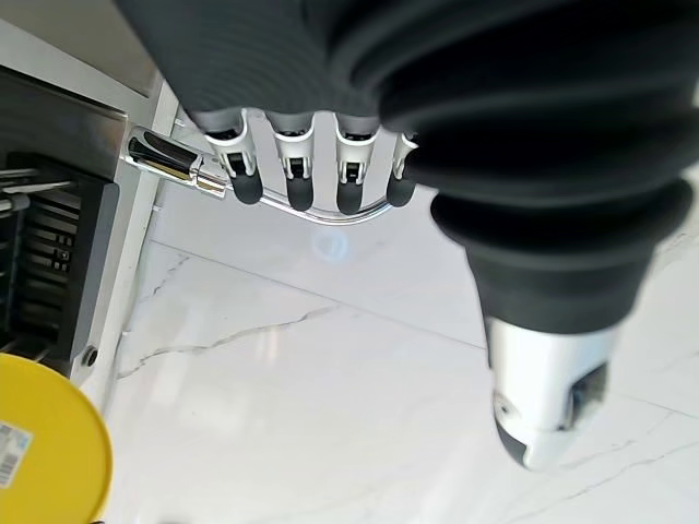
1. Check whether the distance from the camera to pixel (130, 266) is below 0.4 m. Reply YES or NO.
NO.
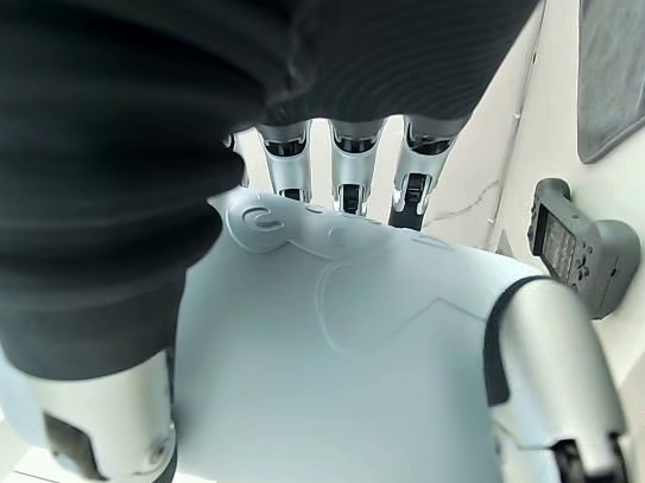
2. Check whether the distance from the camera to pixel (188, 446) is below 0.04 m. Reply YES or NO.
NO.
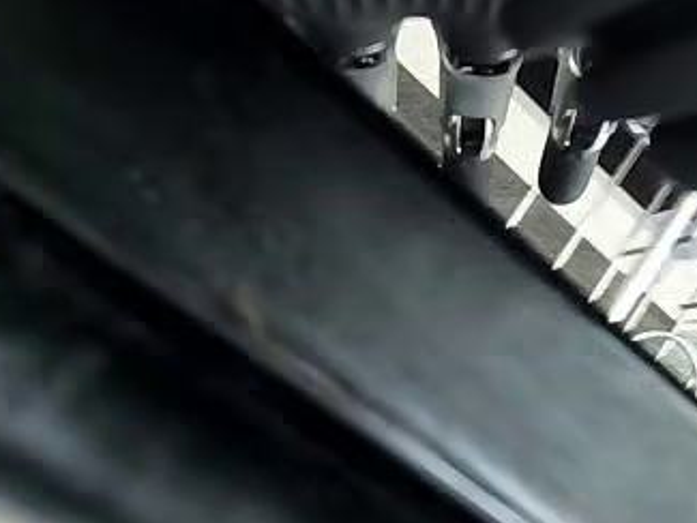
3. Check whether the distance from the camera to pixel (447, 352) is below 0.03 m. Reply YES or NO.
NO.
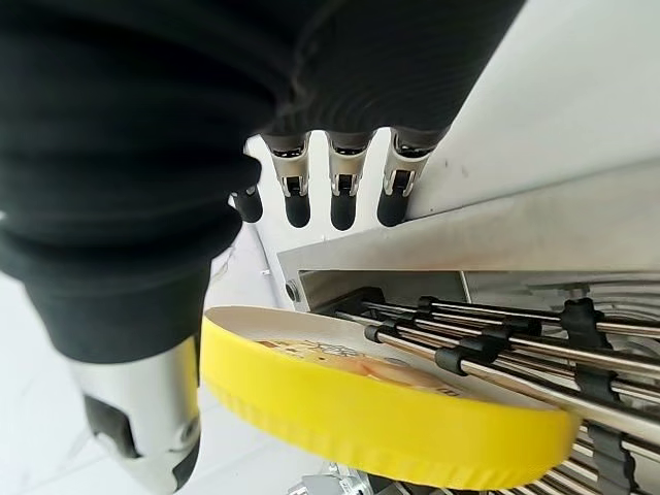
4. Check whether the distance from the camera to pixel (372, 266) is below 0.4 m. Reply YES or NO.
YES.
